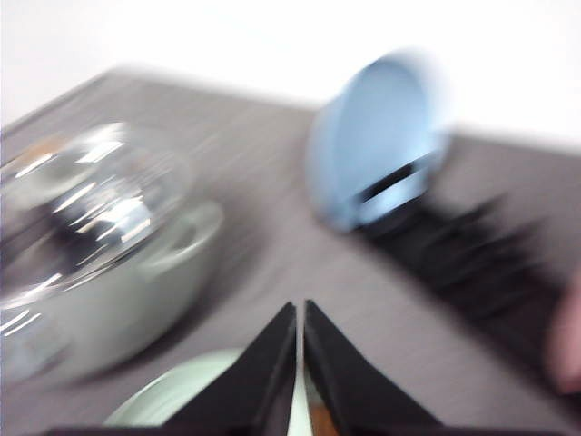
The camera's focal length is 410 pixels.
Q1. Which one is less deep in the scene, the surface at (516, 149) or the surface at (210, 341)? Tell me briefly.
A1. Going with the surface at (210, 341).

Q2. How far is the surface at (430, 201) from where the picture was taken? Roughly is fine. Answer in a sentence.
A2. I'd estimate 56 centimeters.

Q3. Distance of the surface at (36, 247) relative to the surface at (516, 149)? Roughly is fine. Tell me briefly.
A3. Around 68 centimeters, point to point.

